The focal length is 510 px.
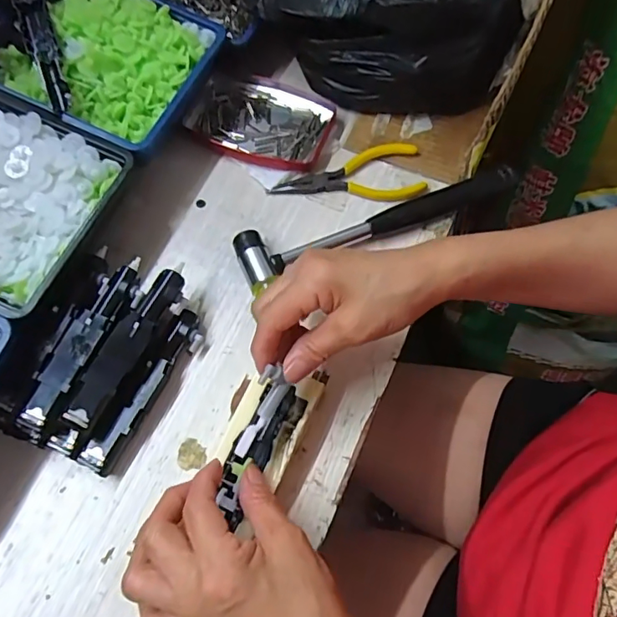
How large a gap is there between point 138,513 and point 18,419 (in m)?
0.095

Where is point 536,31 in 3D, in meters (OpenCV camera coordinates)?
(0.173, -0.210, 0.385)

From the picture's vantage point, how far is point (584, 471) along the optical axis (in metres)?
0.338

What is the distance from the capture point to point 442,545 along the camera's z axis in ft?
1.497

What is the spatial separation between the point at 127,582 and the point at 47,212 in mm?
244

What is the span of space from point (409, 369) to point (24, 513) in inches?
13.64

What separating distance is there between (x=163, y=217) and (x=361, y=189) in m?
0.165

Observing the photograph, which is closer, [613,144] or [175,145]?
[175,145]

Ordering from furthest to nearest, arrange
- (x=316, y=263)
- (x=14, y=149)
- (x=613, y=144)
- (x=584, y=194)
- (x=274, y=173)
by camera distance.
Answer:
(x=584, y=194)
(x=613, y=144)
(x=274, y=173)
(x=14, y=149)
(x=316, y=263)

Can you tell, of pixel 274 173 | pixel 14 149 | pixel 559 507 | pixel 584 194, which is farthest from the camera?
pixel 584 194

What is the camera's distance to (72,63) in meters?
0.382

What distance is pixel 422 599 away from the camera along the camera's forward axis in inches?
16.30

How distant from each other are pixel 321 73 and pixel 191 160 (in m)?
0.137

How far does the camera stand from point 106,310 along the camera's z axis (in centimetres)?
34.1

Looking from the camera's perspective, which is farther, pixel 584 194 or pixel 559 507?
pixel 584 194

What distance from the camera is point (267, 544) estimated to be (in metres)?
0.255

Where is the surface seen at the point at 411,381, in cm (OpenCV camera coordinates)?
(10.1, 7.2, 50.0)

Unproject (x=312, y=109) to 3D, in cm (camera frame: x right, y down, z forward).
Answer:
(0.3, -17.7, 45.0)

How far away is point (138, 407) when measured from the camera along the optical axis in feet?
1.089

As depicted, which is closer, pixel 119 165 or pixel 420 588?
pixel 119 165

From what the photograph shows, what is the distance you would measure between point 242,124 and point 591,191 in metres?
0.419

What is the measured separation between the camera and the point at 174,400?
357 millimetres

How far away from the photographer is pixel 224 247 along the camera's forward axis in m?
0.402
